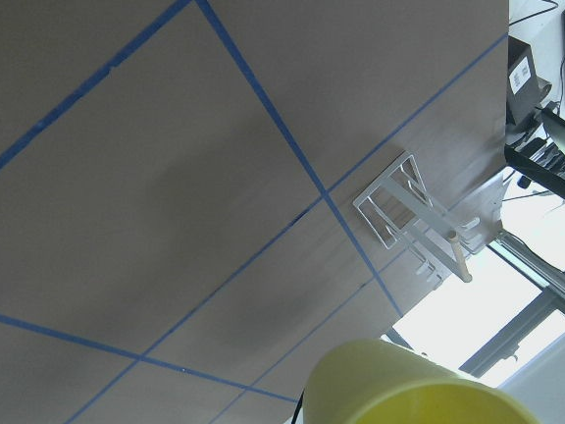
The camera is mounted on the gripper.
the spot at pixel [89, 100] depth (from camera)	42.2 centimetres
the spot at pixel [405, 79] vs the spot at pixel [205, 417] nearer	The spot at pixel [405, 79]
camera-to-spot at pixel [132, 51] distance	41.7 centimetres
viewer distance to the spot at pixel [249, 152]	58.1 centimetres
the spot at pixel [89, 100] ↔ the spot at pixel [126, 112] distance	3.7 centimetres
